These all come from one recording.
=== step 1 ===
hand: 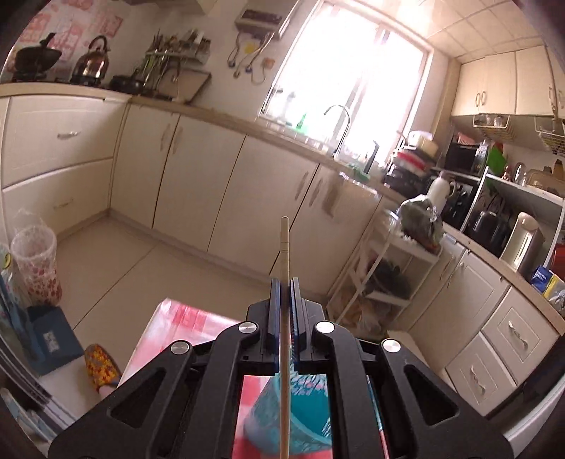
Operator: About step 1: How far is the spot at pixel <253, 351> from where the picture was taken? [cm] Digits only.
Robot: 6.9
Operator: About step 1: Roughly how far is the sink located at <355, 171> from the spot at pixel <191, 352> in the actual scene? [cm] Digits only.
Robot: 103.2
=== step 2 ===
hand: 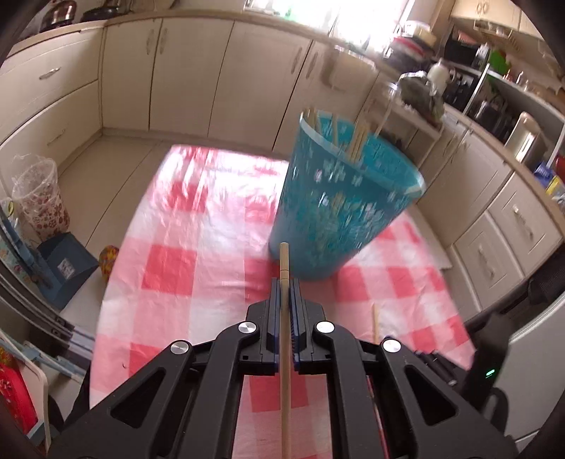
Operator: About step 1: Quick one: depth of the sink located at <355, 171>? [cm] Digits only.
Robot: 96.6
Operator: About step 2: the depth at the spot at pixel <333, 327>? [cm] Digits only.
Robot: 7.6
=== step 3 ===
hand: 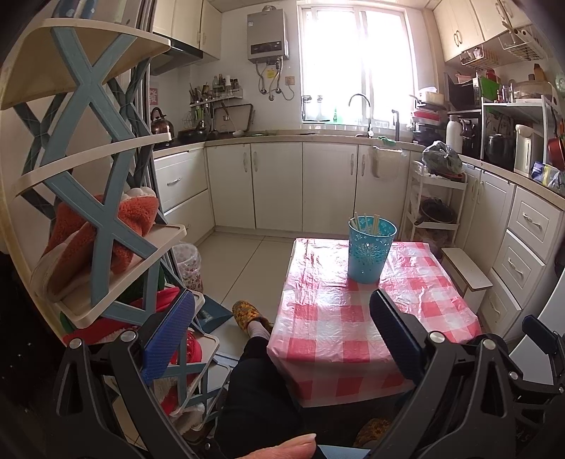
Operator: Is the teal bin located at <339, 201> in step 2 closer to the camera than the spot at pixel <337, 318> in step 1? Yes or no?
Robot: yes
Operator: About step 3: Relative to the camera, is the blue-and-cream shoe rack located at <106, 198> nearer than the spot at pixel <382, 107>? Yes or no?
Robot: yes
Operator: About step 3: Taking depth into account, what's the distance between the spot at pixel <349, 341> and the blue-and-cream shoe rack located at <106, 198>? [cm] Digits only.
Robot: 48.0
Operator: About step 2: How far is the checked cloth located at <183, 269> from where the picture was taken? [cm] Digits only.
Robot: 21.2
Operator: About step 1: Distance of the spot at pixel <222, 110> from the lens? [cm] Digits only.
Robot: 133.9
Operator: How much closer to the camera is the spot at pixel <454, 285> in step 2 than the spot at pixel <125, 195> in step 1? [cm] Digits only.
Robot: 37.0
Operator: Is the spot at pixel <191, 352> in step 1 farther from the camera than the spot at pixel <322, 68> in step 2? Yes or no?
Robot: no
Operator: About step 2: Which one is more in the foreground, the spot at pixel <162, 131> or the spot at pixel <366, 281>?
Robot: spot at pixel <366, 281>
